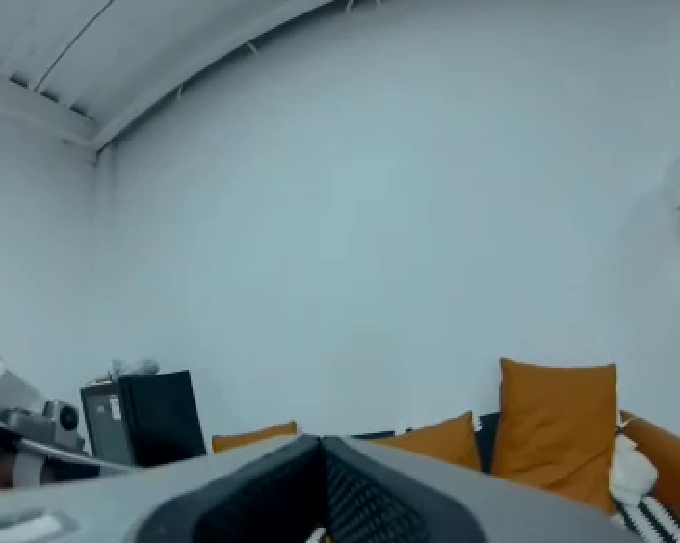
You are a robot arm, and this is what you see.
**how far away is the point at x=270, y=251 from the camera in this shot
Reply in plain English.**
123.7 centimeters.

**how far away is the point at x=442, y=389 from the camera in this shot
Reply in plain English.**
96.5 centimeters.

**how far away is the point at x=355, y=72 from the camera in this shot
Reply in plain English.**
125.2 centimeters.

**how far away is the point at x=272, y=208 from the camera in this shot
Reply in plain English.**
126.5 centimeters.

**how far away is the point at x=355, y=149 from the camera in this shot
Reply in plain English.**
119.3 centimeters.

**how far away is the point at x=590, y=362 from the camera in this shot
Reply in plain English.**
82.1 centimeters.

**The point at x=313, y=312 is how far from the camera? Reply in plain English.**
Around 114.2 centimeters.

